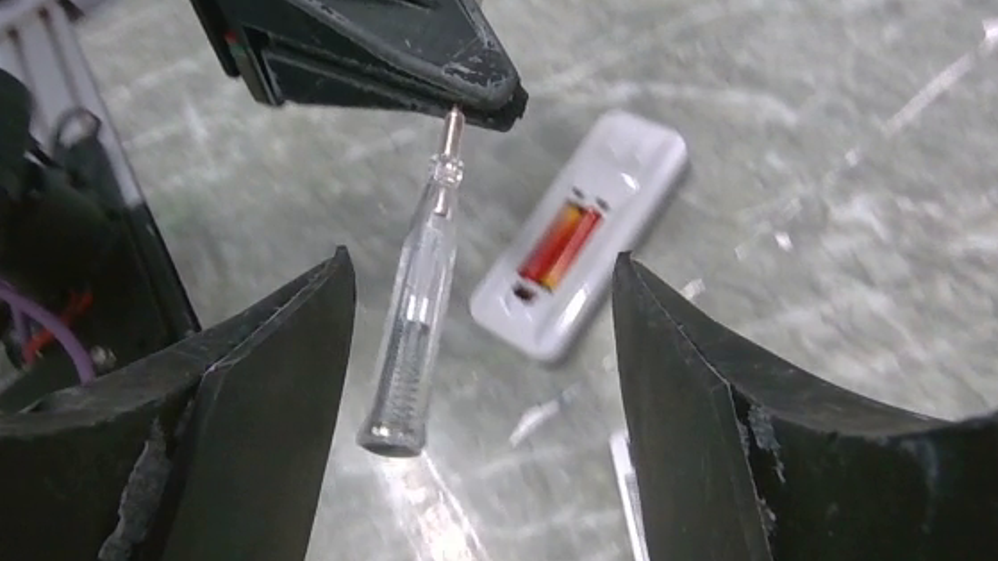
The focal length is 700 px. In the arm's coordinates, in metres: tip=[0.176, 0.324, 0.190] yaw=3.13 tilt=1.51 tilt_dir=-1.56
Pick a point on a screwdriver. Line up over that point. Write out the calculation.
Screwdriver: pixel (391, 433)
Spot straight below the gripper: (617, 479)
Error right in the image: about -0.015 m
Error up in the image: about -0.033 m (measured in the arm's xy plane; from this camera angle, the point appears above the landing spot)
Image right, in the arm's axes = (cos(yaw), sin(yaw)) = (cos(3.13), sin(3.13)) = (-1.000, 0.012)
Image up, in the arm's axes = (-sin(yaw), cos(yaw)) = (-0.012, -1.000)
Move = error right * image right + error up * image up = -0.015 * (-1.000, 0.012) + (-0.033) * (-0.012, -1.000) = (0.015, 0.033) m
Target = tip + move = (0.176, 0.324) + (0.015, 0.033) = (0.191, 0.357) m
Distance to move = sqrt(0.015^2 + 0.033^2) = 0.036 m
Lined up to begin with (within 0.02 m)? 0.036 >= 0.02, so no
